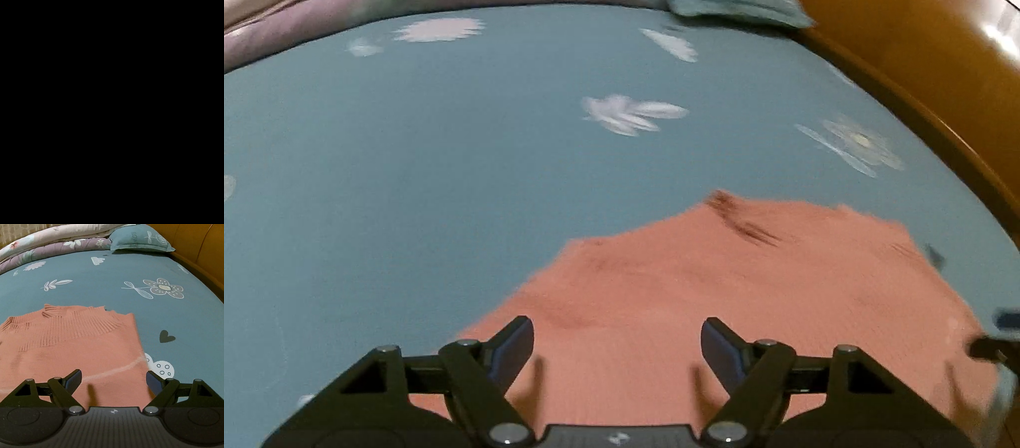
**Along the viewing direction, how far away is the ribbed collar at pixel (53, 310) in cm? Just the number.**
29.9

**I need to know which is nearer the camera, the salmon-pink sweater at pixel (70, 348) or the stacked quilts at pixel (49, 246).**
salmon-pink sweater

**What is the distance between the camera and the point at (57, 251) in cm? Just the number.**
65.9

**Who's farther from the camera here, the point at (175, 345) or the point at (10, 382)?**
point at (175, 345)

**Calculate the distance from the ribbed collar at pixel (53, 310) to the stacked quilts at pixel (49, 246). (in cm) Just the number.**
68.7

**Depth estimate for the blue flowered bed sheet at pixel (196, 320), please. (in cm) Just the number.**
31.3

